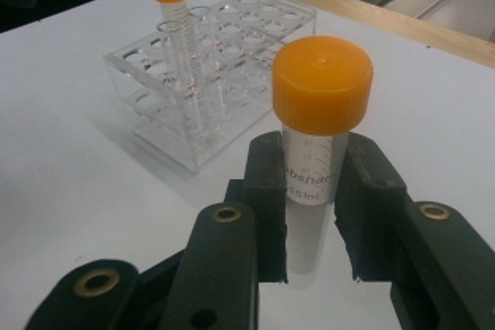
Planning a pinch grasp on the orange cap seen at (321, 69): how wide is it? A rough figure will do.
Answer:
2 centimetres
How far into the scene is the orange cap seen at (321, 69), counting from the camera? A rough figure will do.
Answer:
6 centimetres
